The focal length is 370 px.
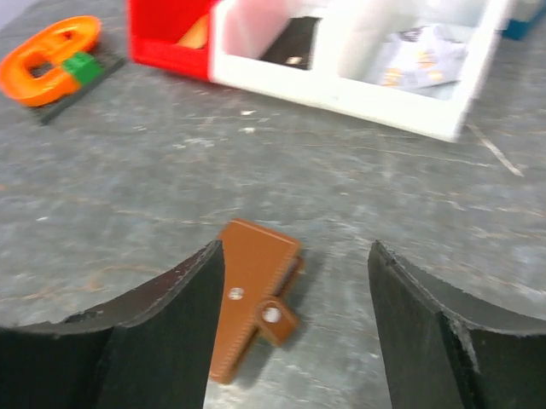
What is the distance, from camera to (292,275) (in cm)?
26.2

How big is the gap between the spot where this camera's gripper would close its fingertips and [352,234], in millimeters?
146

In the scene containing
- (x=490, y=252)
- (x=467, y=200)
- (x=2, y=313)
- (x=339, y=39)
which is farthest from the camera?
(x=2, y=313)

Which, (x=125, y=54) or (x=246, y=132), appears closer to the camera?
(x=246, y=132)

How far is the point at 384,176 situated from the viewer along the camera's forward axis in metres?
0.305

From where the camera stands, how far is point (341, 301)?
0.859ft

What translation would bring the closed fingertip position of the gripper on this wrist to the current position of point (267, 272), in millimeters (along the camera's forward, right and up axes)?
(105, -13, -29)

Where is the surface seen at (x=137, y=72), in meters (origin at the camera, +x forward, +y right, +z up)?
(0.466, -0.165, 0.162)

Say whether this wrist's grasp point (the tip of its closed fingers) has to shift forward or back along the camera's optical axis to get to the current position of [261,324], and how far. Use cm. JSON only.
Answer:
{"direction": "forward", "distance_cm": 8.8}

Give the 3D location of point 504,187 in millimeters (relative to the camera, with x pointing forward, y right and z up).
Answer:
(272, 180, 13)

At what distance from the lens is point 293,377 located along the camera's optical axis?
0.802 ft

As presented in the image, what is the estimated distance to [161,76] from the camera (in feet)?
1.475

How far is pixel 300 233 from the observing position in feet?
0.978

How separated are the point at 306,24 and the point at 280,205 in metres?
0.240

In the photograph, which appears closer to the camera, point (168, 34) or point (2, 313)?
point (2, 313)

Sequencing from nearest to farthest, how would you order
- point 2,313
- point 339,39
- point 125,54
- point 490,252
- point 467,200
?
point 490,252 → point 467,200 → point 339,39 → point 2,313 → point 125,54

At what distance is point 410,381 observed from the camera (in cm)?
9.1

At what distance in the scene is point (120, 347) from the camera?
65 mm

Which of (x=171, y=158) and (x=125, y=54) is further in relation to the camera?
(x=125, y=54)

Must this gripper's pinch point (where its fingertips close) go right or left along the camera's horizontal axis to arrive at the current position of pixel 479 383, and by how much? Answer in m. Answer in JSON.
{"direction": "right", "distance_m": 0.024}

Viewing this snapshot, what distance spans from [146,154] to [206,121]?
0.070 metres

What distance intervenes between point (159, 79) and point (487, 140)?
0.362 metres

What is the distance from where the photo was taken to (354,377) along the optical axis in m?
0.235

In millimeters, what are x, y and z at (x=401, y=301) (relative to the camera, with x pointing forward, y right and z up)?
(99, 36, -27)

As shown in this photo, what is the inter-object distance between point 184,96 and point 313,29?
16.4cm

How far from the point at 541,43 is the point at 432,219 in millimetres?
224

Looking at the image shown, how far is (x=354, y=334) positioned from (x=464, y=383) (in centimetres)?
19.7
